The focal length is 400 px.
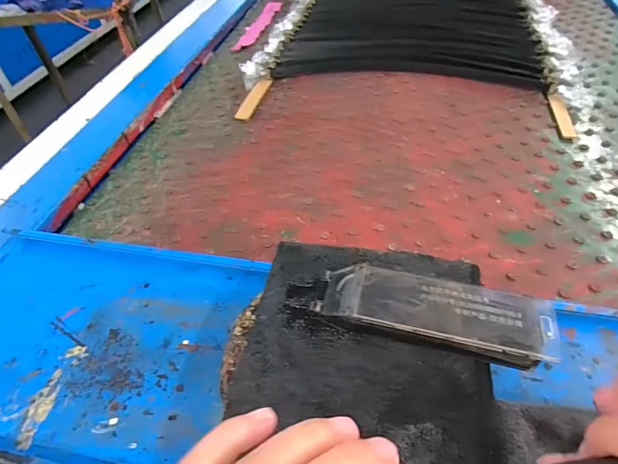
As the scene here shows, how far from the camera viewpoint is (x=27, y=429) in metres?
0.298

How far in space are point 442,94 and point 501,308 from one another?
0.485 metres

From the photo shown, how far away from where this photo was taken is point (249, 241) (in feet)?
1.443

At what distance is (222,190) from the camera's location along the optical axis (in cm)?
50.5

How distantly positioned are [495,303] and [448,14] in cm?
79.3

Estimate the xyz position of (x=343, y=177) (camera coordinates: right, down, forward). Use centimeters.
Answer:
(4.4, -6.9, 50.7)

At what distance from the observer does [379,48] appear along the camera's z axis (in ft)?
2.528

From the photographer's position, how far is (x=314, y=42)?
0.771 m

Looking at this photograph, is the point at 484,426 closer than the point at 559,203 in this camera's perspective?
Yes

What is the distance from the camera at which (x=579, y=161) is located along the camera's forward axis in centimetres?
50.9

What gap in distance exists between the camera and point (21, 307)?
14.73 inches

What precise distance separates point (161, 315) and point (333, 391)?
0.192m

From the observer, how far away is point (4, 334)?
35.4 cm

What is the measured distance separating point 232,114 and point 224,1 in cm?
51.4

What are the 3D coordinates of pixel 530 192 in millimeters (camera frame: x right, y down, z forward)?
(262, -46, 475)

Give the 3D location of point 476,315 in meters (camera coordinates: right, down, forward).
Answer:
(0.105, 0.053, 0.252)

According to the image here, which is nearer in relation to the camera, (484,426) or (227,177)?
(484,426)

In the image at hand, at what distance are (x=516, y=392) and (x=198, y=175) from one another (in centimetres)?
42.5

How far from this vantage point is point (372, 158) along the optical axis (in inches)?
20.71

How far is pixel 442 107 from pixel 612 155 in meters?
0.231

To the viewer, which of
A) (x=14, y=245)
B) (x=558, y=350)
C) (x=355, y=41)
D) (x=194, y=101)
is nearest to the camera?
(x=558, y=350)

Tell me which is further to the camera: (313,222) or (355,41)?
(355,41)

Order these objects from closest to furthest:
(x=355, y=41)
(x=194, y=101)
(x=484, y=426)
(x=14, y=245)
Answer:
(x=484, y=426)
(x=14, y=245)
(x=194, y=101)
(x=355, y=41)
